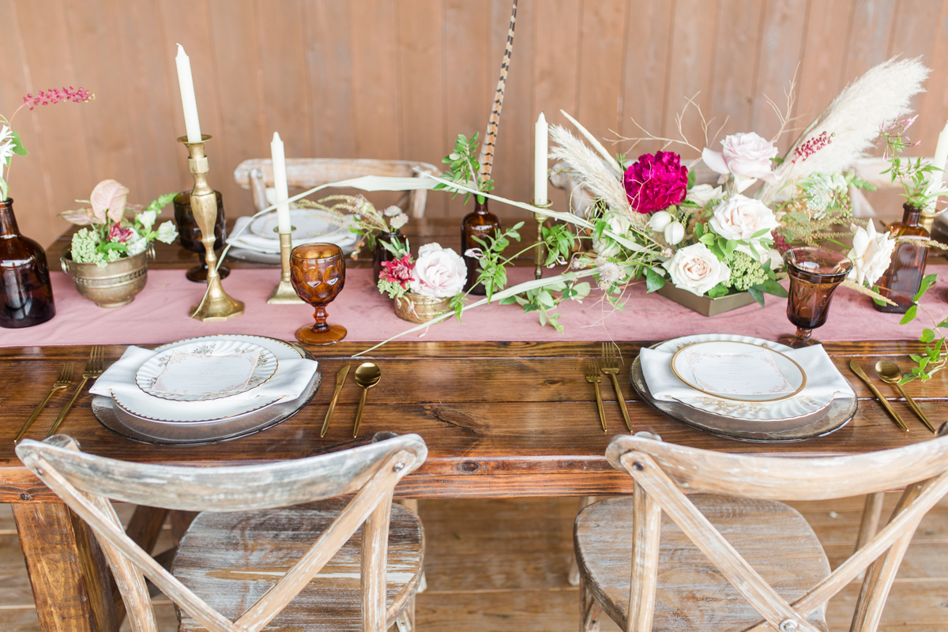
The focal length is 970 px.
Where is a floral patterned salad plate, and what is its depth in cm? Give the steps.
Location: (207, 370)
Endpoints: (134, 379), (276, 362)
Apparent size = √((276 − 134)² + (379 − 362)²) = 143 px
True size ≈ 20.4 cm
Distance from the camera = focal length × true size ÷ apparent size = 970 × 20.4 ÷ 143 = 138.4 cm
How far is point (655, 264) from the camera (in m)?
1.635
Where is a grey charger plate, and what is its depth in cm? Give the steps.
Location: (750, 426)
Endpoints: (639, 394), (848, 423)
Apparent size = √((848 − 639)² + (423 − 394)²) = 211 px
True size ≈ 27.8 cm
Distance from the camera = focal length × true size ÷ apparent size = 970 × 27.8 ÷ 211 = 127.8 cm
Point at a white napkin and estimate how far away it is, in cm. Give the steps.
Location: (269, 389)
Endpoints: (93, 385), (305, 385)
Apparent size = 305 − 93 = 212 px
True size ≈ 29.5 cm
Distance from the camera = focal length × true size ÷ apparent size = 970 × 29.5 ÷ 212 = 135.0 cm
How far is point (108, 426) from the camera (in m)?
1.274
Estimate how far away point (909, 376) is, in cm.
138.9
